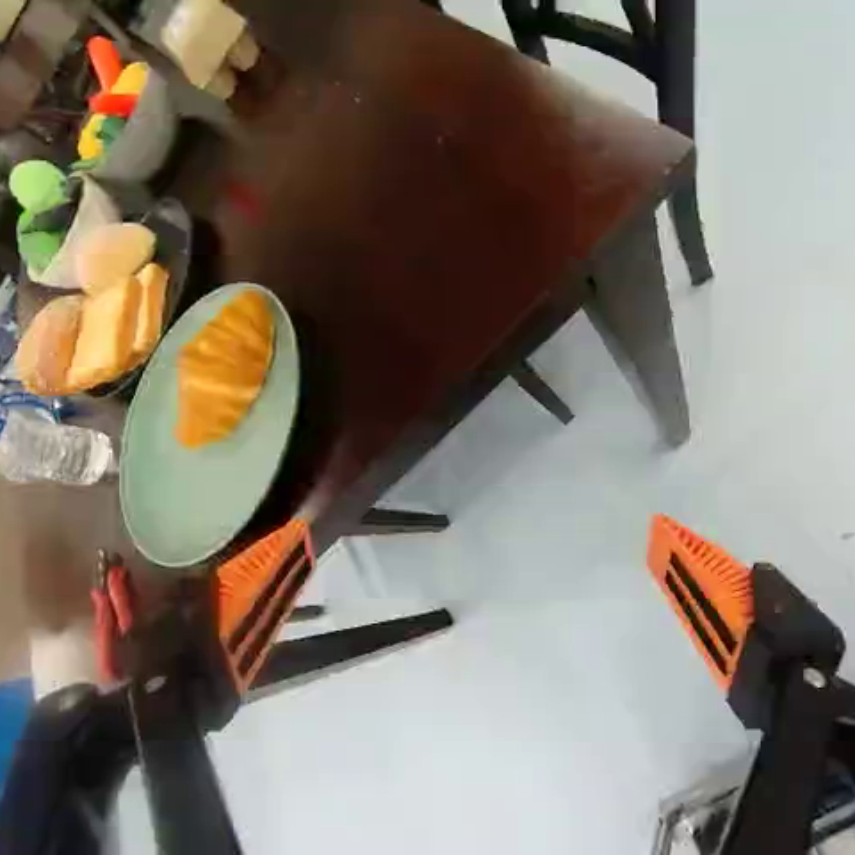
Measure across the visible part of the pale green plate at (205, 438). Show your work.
Real size ~ 23.8 cm
Edges: (165, 566), (254, 284)
Size in the image = sqrt((254 - 165)**2 + (566 - 284)**2) = 296 px
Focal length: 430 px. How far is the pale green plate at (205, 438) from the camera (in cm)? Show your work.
Depth = focal length * real size / size in the image = 430 * 23.8 / 296 = 34.6 cm
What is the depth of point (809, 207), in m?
0.797
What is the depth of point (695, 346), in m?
0.849
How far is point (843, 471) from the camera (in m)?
0.699
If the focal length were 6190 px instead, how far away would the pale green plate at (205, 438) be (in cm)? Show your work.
Depth = focal length * real size / size in the image = 6190 * 23.8 / 296 = 497.7 cm
